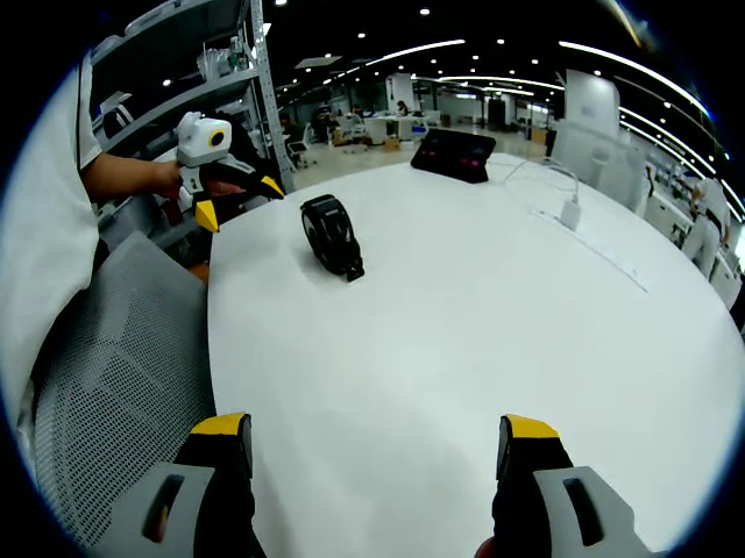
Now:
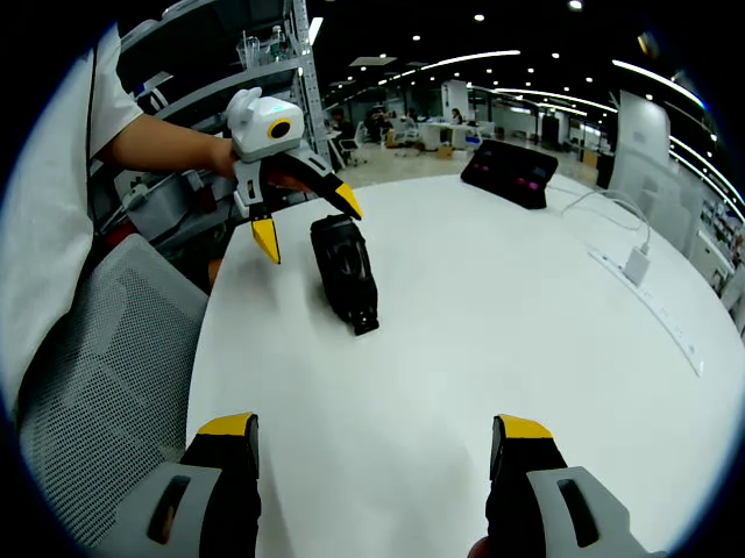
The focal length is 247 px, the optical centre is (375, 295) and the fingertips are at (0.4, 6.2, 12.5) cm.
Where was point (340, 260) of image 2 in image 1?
[332, 225]
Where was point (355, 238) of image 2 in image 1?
[340, 209]
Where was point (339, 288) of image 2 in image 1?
[331, 247]
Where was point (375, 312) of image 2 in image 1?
[361, 262]
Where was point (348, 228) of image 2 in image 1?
[334, 202]
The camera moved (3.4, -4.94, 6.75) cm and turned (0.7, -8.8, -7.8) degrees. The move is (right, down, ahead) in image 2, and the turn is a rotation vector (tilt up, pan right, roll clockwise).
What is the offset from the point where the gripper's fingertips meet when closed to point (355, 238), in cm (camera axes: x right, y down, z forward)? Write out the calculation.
Match in image 1: (340, 209)
Lens distortion: small
Without the rotation = (340, 209) rotated by (-0.7, 8.8, 7.8) degrees = (390, 212)
Shift in x = 390 - 355 = 35 px
Pixels from centre = 390 - 375 = 15 px
Depth = (focal length · move right - pixels from centre · move ahead) / shift = (247 · 3.4 - 15 · 6.75) / 35 = (839.8 - 101.25) / 35 = 738.55 / 35 = 21.1 cm
Right of the camera = (x - centre x) · depth / focal length = (355 - 375) · 21.1 / 247 = -1.7 cm
Down from the camera = (y - centre y) · depth / focal length = (238 - 295) · 21.1 / 247 = -4.9 cm
From the fingertips = (right, down, depth) - fingertips = (-1.7, -4.9, 21.1) - (0.4, 6.2, 12.5) = (-2.1, -11.1, 8.6) cm
Between the fingers? no
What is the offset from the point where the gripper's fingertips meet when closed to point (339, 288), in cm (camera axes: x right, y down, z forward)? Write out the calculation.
Match in image 1: (331, 247)
Lens distortion: small
Without the rotation = (331, 247) rotated by (-0.7, 8.8, 7.8) degrees = (376, 248)
Shift in y = 248 - 288 = -40 px
Pixels from centre = 248 - 295 = -47 px
Depth = (focal length · move down - pixels from centre · move ahead) / shift = (247 · (-4.94) - (-47) · 6.75) / (-40) = (-1220.18 - (-317.25)) / (-40) = -902.93 / (-40) = 22.6 cm
Right of the camera = (x - centre x) · depth / focal length = (339 - 375) · 22.6 / 247 = -3.3 cm
Down from the camera = (y - centre y) · depth / focal length = (288 - 295) · 22.6 / 247 = -0.6 cm
From the fingertips = (right, down, depth) - fingertips = (-3.3, -0.6, 22.6) - (0.4, 6.2, 12.5) = (-3.7, -6.8, 10.1) cm
Between the fingers? no
